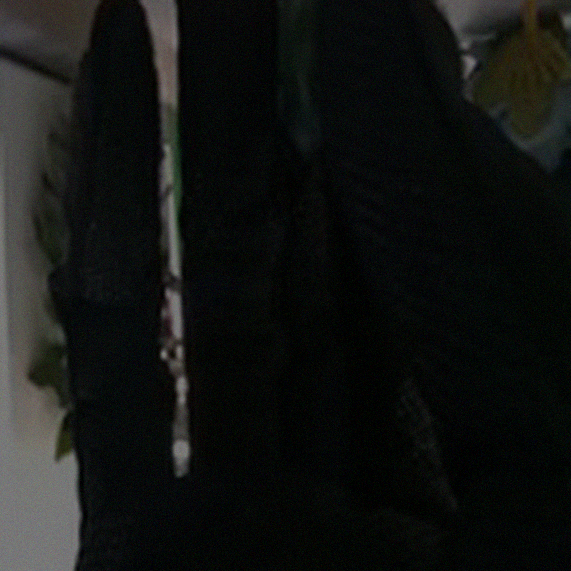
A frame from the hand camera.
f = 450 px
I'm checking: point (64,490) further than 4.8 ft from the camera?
yes
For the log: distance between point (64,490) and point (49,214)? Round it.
3 ft
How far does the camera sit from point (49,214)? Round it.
8 ft
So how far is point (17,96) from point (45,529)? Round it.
4 ft
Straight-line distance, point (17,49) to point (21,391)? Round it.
3 ft
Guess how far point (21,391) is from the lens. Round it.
8 ft
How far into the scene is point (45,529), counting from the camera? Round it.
8 ft
